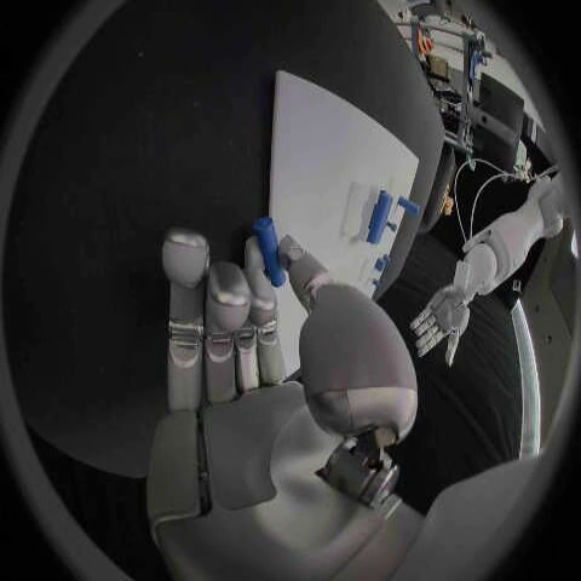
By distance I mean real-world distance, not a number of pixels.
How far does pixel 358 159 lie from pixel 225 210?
16.1 centimetres

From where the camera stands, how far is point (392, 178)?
0.226 meters

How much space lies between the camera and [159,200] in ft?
0.251

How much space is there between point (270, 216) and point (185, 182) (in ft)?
0.229

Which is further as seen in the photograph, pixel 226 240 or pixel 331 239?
pixel 331 239

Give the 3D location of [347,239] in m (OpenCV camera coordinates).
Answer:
(0.091, -0.061, 0.226)

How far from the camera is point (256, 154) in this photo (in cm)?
10.0

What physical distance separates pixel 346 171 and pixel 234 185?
0.418 feet

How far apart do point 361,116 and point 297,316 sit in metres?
0.227

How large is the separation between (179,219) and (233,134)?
57mm

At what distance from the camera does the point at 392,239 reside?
36.4 cm

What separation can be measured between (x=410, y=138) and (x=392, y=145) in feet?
0.347

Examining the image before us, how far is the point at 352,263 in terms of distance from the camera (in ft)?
0.895

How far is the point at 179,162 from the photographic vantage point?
74mm

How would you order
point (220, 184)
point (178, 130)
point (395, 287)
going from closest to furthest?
point (178, 130) < point (220, 184) < point (395, 287)

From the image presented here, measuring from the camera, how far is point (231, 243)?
0.126 m

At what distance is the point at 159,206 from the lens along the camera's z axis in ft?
0.256

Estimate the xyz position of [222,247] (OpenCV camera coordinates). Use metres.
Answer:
(-0.051, -0.027, 0.122)

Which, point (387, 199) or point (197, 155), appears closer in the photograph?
point (197, 155)

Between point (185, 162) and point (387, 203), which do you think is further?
point (387, 203)

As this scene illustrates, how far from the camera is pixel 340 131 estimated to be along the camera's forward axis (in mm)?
126

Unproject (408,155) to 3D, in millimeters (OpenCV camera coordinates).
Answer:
(245, -218, 230)

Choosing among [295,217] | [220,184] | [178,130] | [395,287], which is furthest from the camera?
[395,287]
